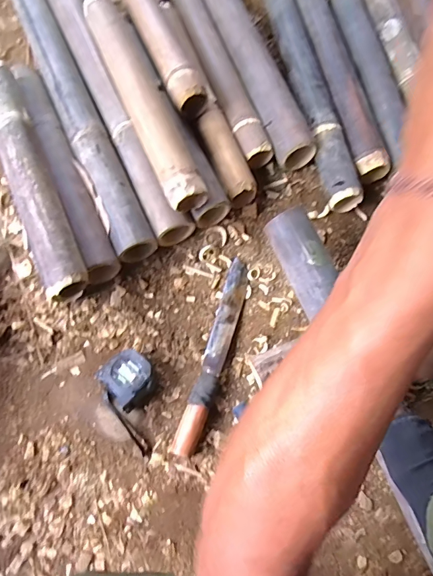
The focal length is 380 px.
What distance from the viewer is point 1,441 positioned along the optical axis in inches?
23.63

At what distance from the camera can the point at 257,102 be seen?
741mm

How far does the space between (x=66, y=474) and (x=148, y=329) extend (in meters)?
0.270

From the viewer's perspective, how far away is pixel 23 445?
598mm

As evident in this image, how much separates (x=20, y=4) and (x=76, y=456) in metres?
0.894

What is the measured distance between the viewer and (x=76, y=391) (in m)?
0.624

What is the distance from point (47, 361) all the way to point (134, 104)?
468 mm

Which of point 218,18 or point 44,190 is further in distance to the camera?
point 218,18

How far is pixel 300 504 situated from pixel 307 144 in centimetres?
63.9

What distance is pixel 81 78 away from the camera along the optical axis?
0.754 metres

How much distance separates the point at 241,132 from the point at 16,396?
0.618 meters

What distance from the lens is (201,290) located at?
2.259ft

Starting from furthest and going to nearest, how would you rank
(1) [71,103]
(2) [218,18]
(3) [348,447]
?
(2) [218,18] > (1) [71,103] > (3) [348,447]

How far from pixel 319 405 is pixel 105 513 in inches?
21.77

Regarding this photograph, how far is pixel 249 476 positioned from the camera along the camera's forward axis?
18.2cm

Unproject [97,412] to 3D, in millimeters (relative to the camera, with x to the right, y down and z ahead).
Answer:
(-195, 204, 602)

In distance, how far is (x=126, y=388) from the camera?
0.582 metres

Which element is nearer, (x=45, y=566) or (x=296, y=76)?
(x=45, y=566)

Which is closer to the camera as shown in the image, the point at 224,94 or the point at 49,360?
the point at 49,360

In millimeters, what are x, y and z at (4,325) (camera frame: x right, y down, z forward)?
(-378, 68, 657)

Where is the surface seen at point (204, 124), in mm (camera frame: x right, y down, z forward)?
(-23, -299, 711)

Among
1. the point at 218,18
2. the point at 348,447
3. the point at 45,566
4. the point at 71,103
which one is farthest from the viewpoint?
the point at 218,18

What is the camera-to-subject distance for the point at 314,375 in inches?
6.54
